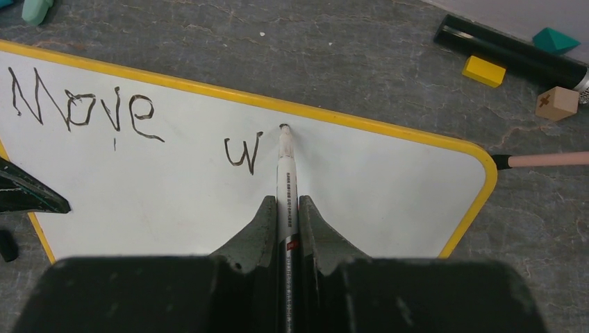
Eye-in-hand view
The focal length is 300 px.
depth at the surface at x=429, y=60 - 42.2 centimeters.
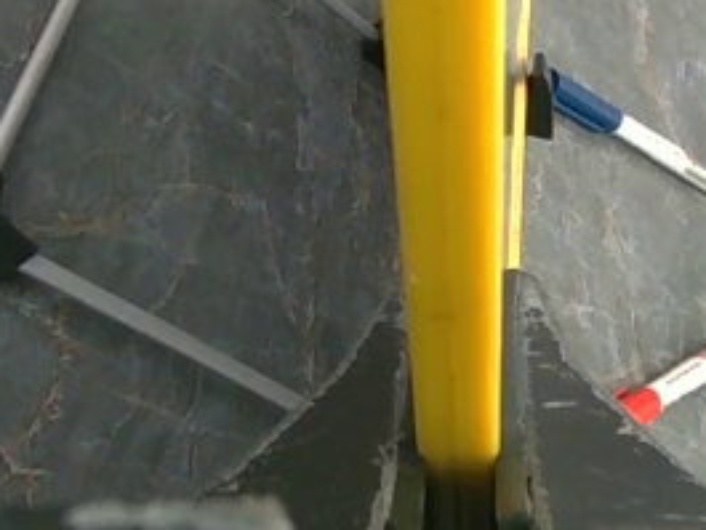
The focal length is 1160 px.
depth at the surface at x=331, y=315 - 31.3 centimeters.
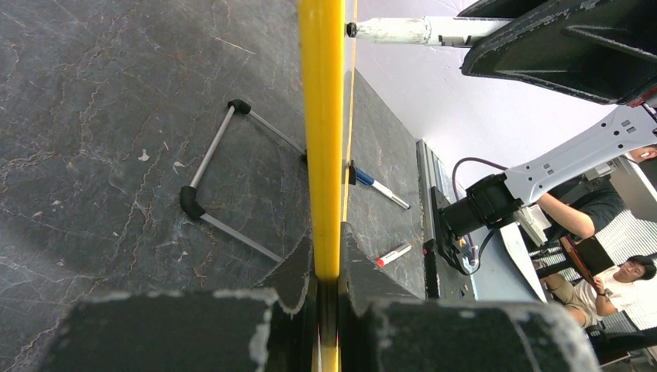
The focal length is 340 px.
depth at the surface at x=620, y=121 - 43.4 centimeters.
